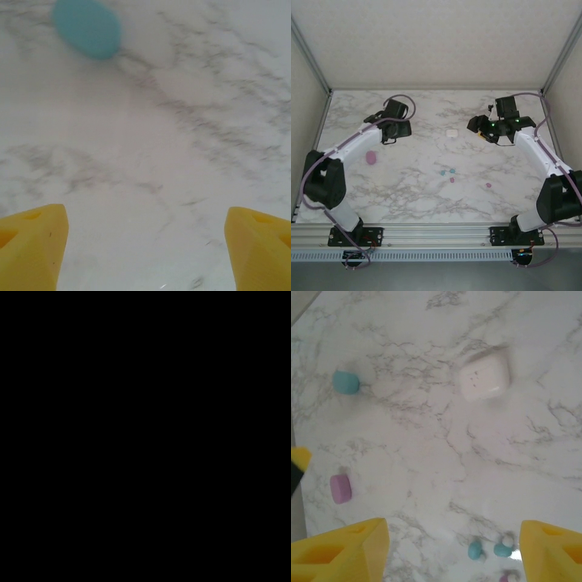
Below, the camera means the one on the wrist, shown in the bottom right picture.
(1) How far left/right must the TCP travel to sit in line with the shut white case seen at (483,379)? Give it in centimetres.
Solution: right by 3.0 cm
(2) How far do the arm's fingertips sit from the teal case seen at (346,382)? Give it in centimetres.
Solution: 40.1 cm
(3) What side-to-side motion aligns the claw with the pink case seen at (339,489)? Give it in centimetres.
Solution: left by 22.7 cm
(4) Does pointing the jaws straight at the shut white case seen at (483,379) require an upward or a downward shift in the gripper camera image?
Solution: up
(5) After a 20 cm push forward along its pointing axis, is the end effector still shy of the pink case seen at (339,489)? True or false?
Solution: true
